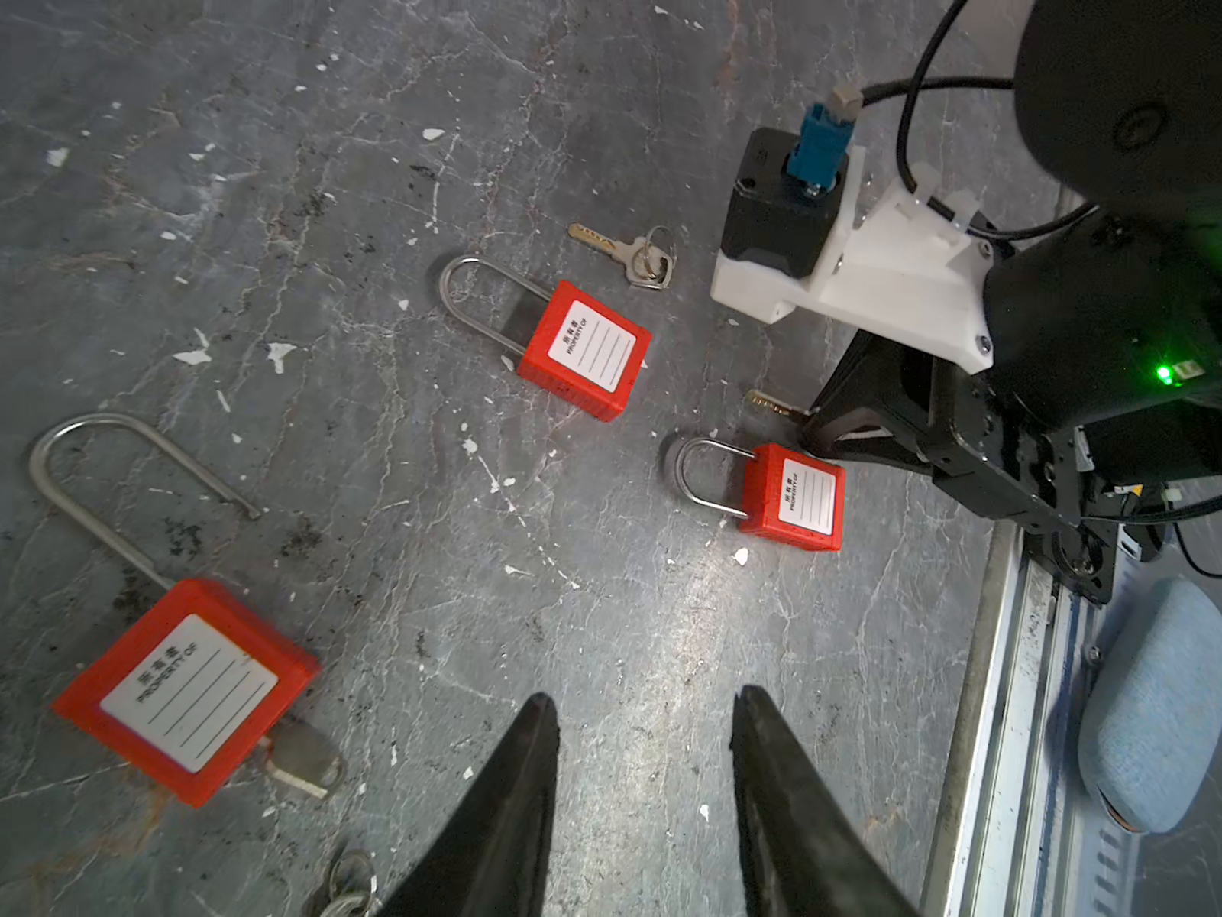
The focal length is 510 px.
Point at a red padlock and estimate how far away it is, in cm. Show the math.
Position in the image: (583, 354)
Edges: (441, 273), (636, 379)
Span in the image = sqrt((636 - 441)^2 + (379 - 273)^2) = 222 px
Real span ≈ 9.2 cm
Distance = focal length * real span / span in the image = 510 * 9.2 / 222 = 21.1 cm
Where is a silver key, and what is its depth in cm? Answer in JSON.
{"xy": [644, 259], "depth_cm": 24.9}
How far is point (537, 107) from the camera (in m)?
0.25
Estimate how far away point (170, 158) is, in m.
0.19
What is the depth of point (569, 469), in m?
0.22
